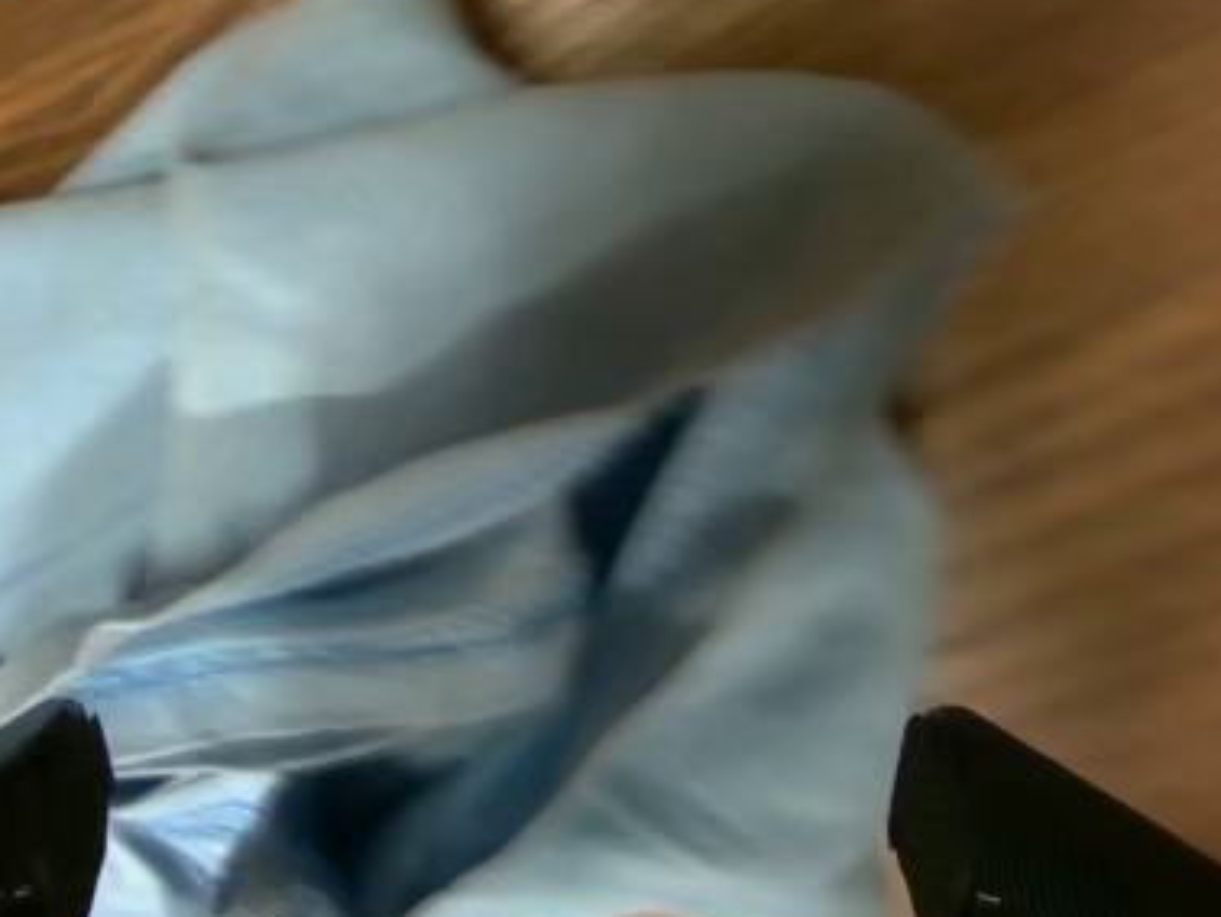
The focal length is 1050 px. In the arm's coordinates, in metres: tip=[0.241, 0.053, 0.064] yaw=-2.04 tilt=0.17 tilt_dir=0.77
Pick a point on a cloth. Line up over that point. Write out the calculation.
Cloth: at (331, 445)
Spot straight below the gripper: (556, 513)
Offset right in the picture ≈ -0.036 m
Offset up in the picture ≈ -0.002 m
Picture right, in the arm's axes = (cos(yaw), sin(yaw)) = (cos(-2.04), sin(-2.04)) = (-0.452, -0.892)
Picture up, in the arm's axes = (-sin(yaw), cos(yaw)) = (0.892, -0.452)
Move = offset right × picture right + offset up × picture up = -0.036 × (-0.452, -0.892) + (-0.002) × (0.892, -0.452) = (0.014, 0.033) m
Target = tip + move = (0.241, 0.053) + (0.014, 0.033) = (0.255, 0.086) m
Length of the move = √(0.014² + 0.033²) = 0.036 m
Lined up already (within 0.02 m)? 0.036 ≥ 0.02, so no
